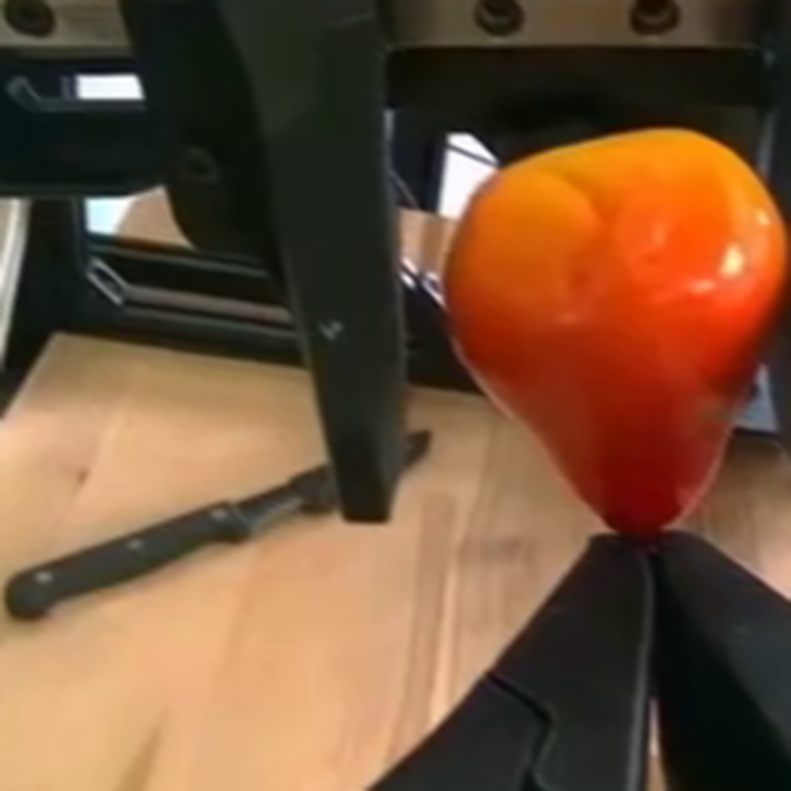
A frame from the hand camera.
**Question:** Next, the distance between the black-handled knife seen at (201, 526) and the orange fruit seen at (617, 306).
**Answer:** 46.0 cm

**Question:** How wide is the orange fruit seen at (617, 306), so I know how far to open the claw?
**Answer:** 3.0 cm

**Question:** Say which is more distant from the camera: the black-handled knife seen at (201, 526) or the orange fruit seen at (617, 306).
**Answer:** The black-handled knife

